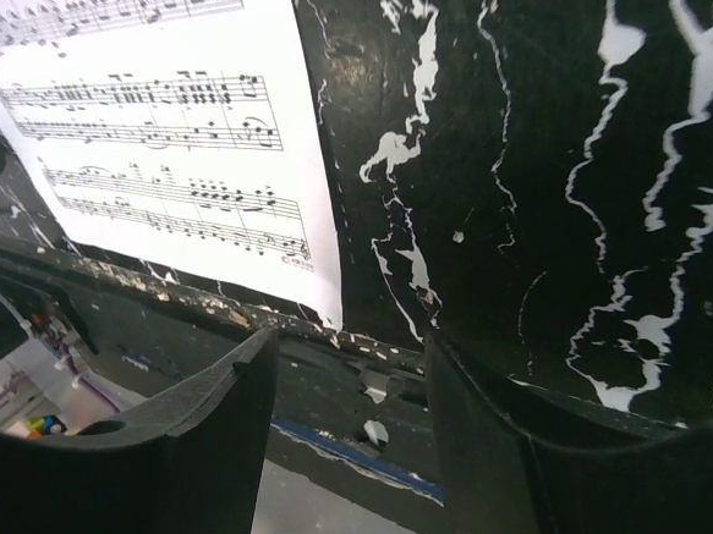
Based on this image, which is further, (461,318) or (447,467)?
(461,318)

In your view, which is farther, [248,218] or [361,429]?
[361,429]

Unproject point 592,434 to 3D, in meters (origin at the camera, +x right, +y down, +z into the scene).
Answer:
(0.035, 0.025, 0.069)

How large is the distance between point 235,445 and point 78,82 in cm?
16.5

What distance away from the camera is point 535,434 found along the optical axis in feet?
0.230

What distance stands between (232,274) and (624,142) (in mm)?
160

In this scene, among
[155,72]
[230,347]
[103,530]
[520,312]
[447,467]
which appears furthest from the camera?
[230,347]

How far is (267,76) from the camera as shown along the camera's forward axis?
137 mm

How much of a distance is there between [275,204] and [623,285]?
4.32 inches

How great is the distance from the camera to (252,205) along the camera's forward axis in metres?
0.175

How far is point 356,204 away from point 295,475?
9.58 inches

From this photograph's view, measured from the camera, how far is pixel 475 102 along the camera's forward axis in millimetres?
110

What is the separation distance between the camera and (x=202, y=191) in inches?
7.34

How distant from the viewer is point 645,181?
0.330ft

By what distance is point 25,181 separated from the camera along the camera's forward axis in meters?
0.274

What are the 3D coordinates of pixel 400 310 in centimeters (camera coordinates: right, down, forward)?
(1.5, 1.5, 16.6)

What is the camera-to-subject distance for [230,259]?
0.671 ft

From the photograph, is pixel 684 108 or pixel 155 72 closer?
pixel 684 108

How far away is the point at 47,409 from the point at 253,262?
2.433 ft

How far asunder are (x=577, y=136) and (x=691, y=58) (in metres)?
0.023

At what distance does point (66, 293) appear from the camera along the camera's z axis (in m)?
0.368

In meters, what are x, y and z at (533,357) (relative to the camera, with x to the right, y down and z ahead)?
(0.054, 0.028, 0.146)

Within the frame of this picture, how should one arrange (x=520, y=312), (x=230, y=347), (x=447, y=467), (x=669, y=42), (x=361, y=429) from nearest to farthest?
(x=669, y=42), (x=447, y=467), (x=520, y=312), (x=361, y=429), (x=230, y=347)
